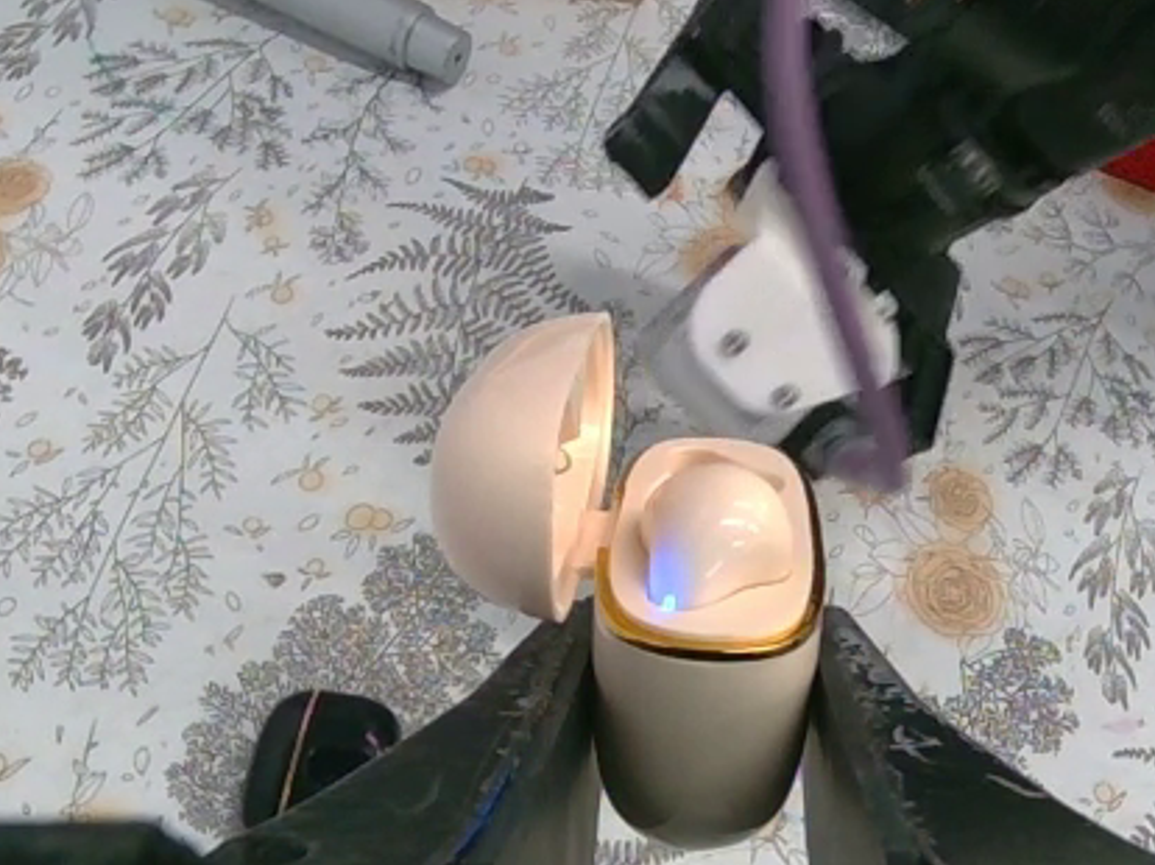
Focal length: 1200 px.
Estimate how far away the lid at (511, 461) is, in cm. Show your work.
True size: about 1.8 cm
Edge pixels: (432, 457), (608, 468)
Size in the image = sqrt((608 - 432)^2 + (468 - 457)^2) = 176 px
Distance = focal length * true size / size in the image = 1200 * 1.8 / 176 = 12.3 cm
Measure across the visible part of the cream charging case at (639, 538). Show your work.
True size: about 5.2 cm
Edge pixels: (505, 341), (794, 765)
Size in the image = sqrt((794 - 505)^2 + (765 - 341)^2) = 513 px
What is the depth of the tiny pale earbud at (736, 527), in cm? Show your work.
True size: about 1.4 cm
Edge pixels: (647, 545), (786, 517)
Size in the image = sqrt((786 - 647)^2 + (545 - 517)^2) = 142 px
Distance = focal length * true size / size in the image = 1200 * 1.4 / 142 = 11.8 cm
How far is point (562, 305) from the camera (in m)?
0.500
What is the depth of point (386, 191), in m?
0.516
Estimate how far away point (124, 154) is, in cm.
50.4
